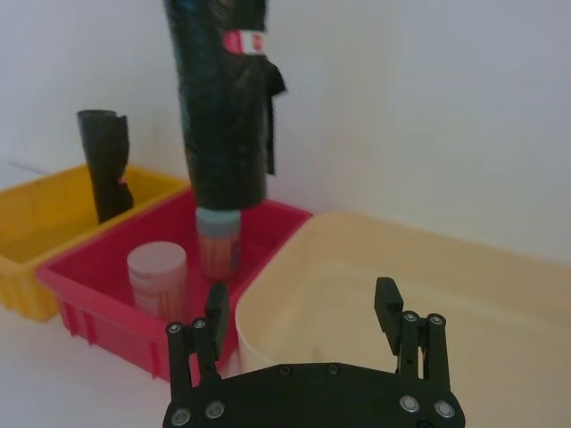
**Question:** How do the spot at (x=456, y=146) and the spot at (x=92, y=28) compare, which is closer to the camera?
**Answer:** The spot at (x=456, y=146) is closer.

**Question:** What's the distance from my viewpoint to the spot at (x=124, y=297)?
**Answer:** It's 0.374 m away.

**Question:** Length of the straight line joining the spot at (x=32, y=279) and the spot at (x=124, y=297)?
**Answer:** Looks like 0.088 m.

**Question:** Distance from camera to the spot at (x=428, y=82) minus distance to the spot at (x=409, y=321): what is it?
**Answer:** 0.206 m farther.

